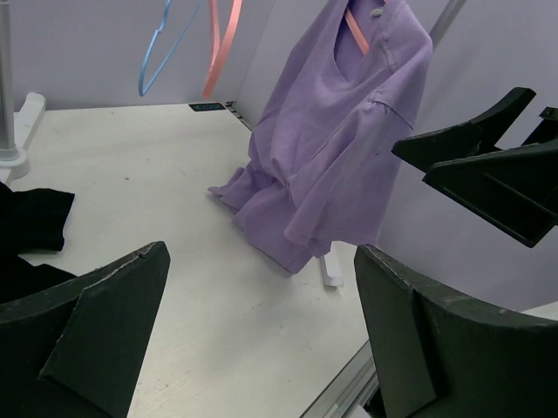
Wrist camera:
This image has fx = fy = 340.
What depth would a depth sensor at the camera report for point x=418, y=144 (centimeters)? No need to be exact. Format: JSON

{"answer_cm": 30}

From the camera, how far is point x=183, y=87 (centimeters)? No need to be exact. Format: JSON

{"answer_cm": 86}

How far back from the lens is point x=28, y=347 (centimeters)? No need to be exact. Format: JSON

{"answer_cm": 7}

Give me the range from the camera to point x=193, y=380. (in centimeters) No need to be exact. Format: JSON

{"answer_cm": 43}

I wonder if point x=225, y=322 is further away from the camera than point x=144, y=320. Format: JSON

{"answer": true}

how far away is point x=220, y=171 from the camera in this shot
(in centimeters) No need to be exact. Format: JSON

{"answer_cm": 75}

what's the real distance point x=28, y=347 to point x=193, y=380
(in centimeters) No need to be exact. Format: JSON

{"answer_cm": 41}

